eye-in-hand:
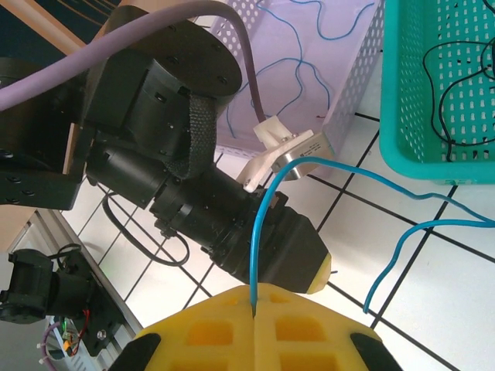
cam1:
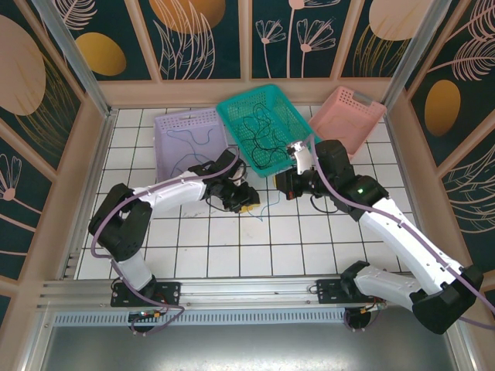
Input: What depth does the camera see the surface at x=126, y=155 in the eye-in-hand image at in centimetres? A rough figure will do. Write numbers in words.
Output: Eighteen centimetres.
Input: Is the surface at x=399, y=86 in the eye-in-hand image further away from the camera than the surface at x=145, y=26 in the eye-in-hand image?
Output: Yep.
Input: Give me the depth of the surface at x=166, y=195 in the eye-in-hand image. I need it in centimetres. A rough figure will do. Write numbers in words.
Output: Nineteen centimetres.
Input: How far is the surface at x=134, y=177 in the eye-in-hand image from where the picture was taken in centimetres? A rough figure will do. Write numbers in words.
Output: Nineteen centimetres.
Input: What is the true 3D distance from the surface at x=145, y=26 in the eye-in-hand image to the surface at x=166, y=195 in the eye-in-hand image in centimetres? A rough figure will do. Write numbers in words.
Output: Ten centimetres.
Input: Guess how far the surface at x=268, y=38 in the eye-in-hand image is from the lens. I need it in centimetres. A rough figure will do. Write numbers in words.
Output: Fifty-three centimetres.
